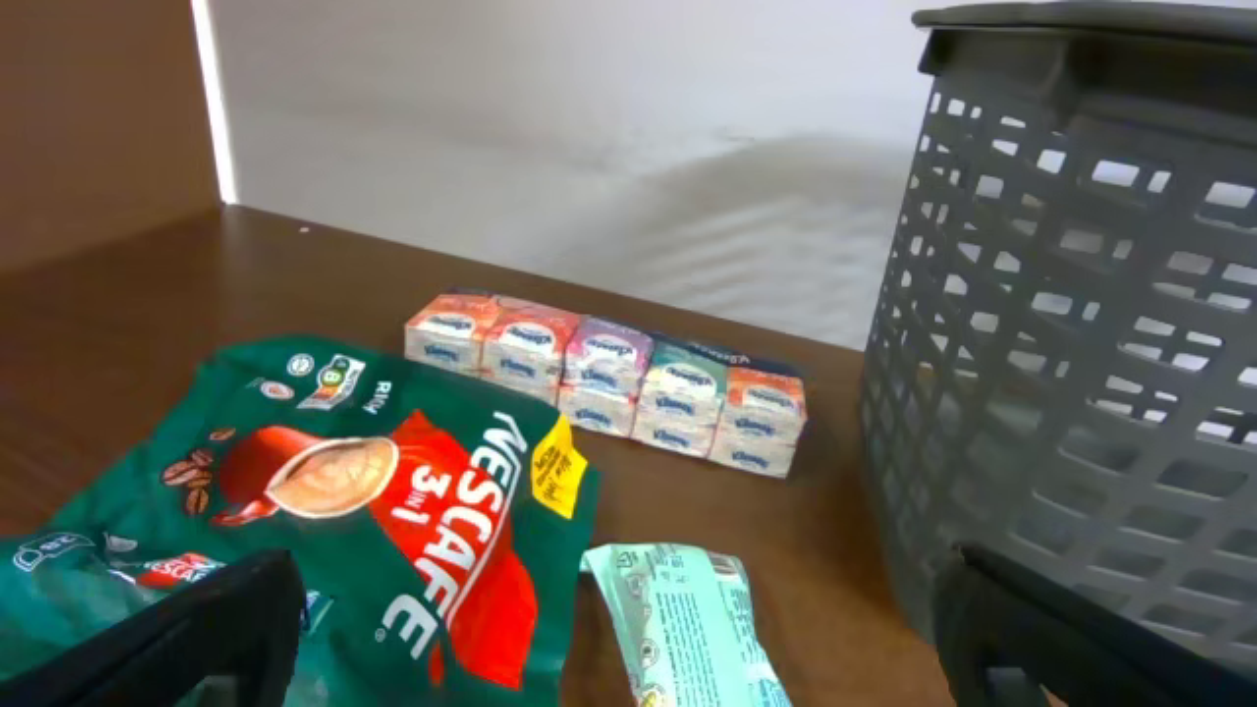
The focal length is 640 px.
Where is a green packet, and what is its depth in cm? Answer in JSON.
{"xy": [674, 588], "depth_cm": 27.9}
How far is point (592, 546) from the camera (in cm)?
34.2
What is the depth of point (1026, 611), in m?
0.075
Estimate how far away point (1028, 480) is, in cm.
25.0
